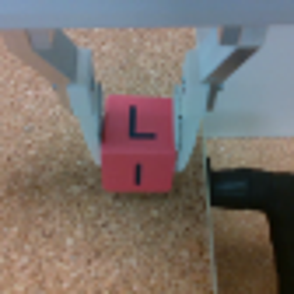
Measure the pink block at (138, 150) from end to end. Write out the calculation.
True size ≈ 4.8 cm
Edges: (138, 99), (138, 190)
Size in pixels = 190 - 99 = 91 px
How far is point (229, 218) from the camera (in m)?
0.441
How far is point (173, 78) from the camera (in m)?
0.260
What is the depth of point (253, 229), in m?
0.433
